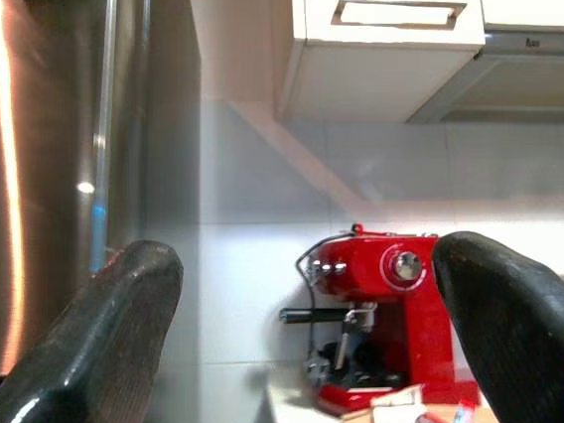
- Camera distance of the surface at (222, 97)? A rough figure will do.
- ~91 centimetres
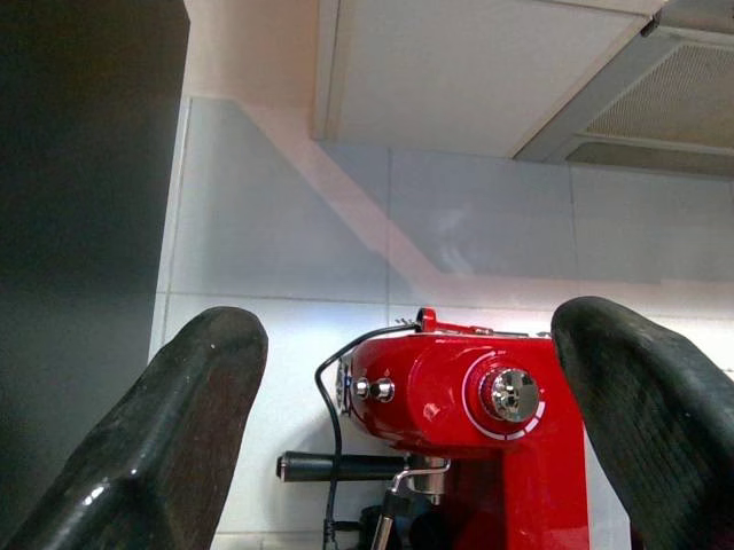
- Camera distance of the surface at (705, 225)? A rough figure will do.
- ~80 centimetres
